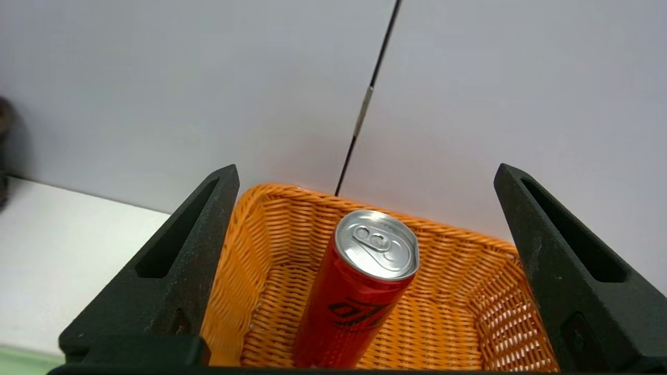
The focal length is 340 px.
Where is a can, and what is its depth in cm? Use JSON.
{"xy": [359, 292], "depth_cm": 19.3}
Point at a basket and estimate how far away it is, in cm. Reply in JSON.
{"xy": [469, 311], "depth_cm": 36.0}
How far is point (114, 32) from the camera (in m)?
0.26
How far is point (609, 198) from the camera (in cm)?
31.0
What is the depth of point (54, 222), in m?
0.34
